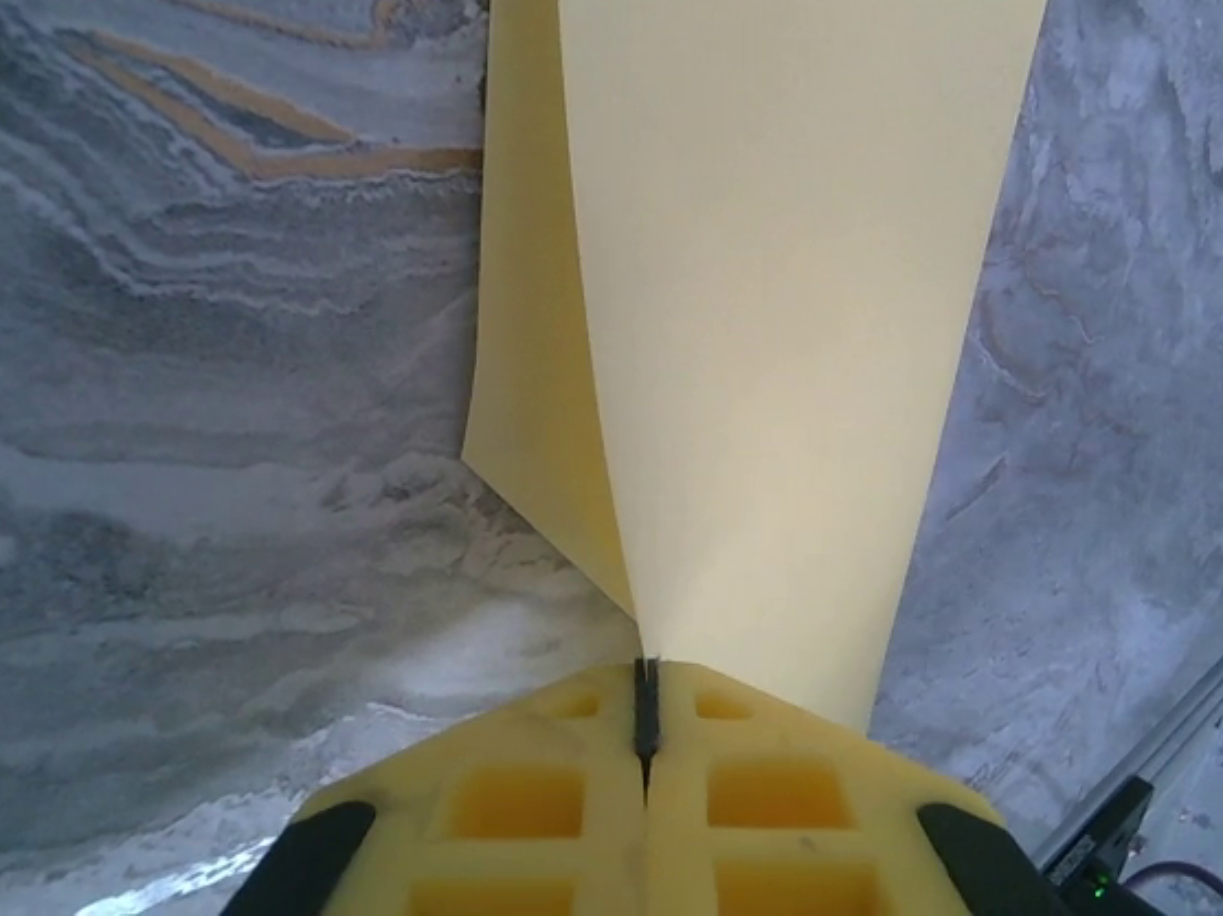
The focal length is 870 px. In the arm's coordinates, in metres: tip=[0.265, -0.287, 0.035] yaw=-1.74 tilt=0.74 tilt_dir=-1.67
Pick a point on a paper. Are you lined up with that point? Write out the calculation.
Paper: pixel (793, 47)
Going straight down, the gripper lands at: (520, 616)
Error right in the picture ~ 0.043 m
Error up in the picture ~ 0.066 m
Picture right, in the arm's axes = (cos(yaw), sin(yaw)) = (cos(-1.74), sin(-1.74)) = (-0.168, -0.986)
Picture up, in the arm's axes = (-sin(yaw), cos(yaw)) = (0.986, -0.168)
Move = error right * picture right + error up * picture up = 0.043 * (-0.168, -0.986) + 0.066 * (0.986, -0.168) = (0.058, -0.053) m
Target = tip + move = (0.265, -0.287) + (0.058, -0.053) = (0.323, -0.340) m
Distance to move = sqrt(0.058**2 + (-0.053)**2) = 0.079 m
Lined up (within 0.02 m)? 0.079 >= 0.02, so no
